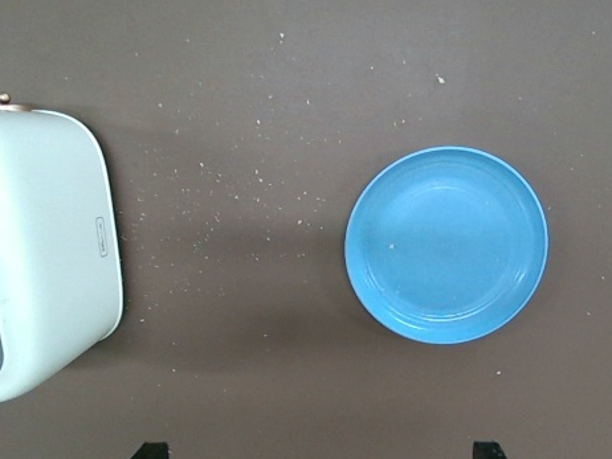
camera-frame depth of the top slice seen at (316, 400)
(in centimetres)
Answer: I don't see the top slice anywhere in the frame.
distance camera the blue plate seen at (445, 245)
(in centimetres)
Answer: About 50.7 cm from the camera.
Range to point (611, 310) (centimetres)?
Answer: Roughly 51.0 cm.
